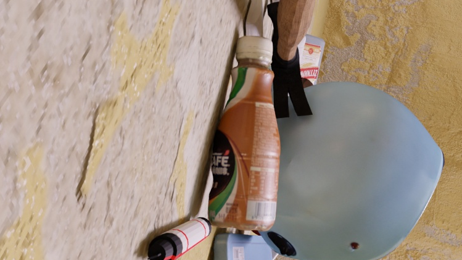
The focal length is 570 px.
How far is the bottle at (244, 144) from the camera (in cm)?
49.5
